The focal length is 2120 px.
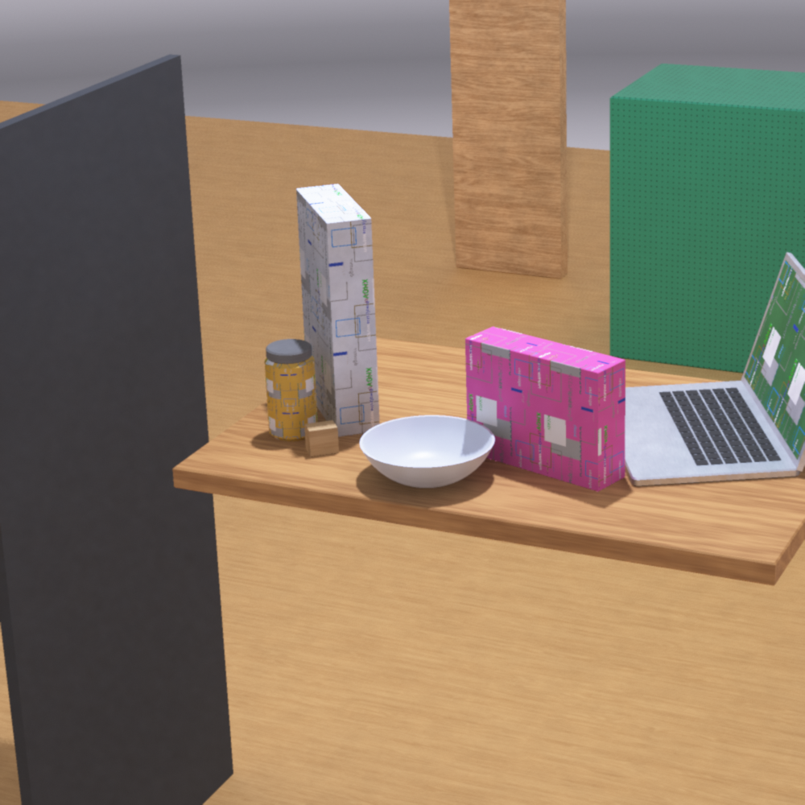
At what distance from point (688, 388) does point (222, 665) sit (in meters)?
1.070

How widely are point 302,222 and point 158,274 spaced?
1.376 ft

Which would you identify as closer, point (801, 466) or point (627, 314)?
point (801, 466)

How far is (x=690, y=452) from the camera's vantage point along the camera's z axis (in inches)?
109.31

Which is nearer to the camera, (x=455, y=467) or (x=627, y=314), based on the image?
(x=455, y=467)

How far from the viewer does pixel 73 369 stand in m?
3.095

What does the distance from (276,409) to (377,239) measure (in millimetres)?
3828

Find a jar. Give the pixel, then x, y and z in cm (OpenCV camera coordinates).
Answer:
[290, 388], at (-15.2, -1.9, 285.7)

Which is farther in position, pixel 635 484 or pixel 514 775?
pixel 514 775

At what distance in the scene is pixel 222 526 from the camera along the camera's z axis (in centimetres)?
469.6

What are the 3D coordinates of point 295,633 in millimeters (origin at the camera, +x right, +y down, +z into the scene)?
(-212, 460, 4207)

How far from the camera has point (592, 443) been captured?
2.681 meters

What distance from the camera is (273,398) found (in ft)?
9.423

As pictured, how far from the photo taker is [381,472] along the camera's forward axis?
2728mm

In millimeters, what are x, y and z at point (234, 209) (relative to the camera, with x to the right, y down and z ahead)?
(-558, -640, 7034)

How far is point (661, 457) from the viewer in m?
2.765

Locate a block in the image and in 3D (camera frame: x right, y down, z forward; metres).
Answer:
(321, 438), at (-0.108, 0.048, 2.833)

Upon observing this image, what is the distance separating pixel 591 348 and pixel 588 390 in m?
3.033

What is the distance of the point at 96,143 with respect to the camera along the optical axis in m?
3.074
